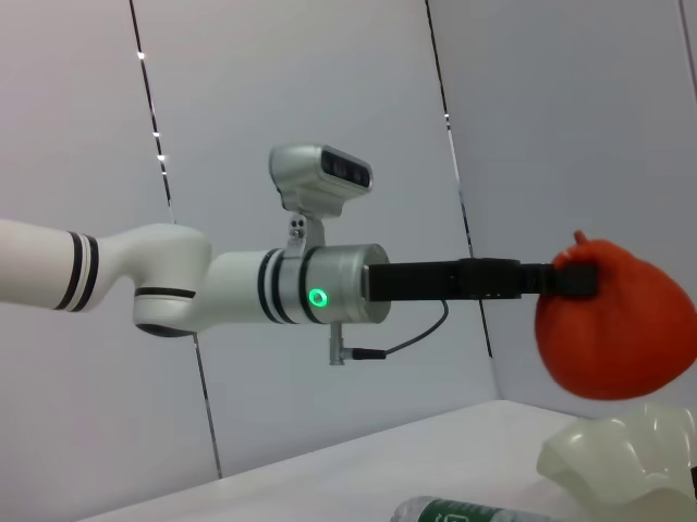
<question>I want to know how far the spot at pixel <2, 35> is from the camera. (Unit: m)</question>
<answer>I'd estimate 0.788 meters.</answer>
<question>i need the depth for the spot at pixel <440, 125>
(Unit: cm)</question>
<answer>About 94.9 centimeters from the camera.</answer>
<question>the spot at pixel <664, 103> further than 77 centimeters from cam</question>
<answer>nope</answer>
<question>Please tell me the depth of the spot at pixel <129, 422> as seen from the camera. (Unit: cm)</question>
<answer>It's about 82.5 centimeters away.</answer>
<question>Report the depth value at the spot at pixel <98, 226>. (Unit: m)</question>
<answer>The camera is 0.818 meters from the spot at pixel <98, 226>.</answer>
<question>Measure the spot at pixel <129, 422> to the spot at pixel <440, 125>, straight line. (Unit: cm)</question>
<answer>Roughly 57.8 centimeters in a straight line.</answer>
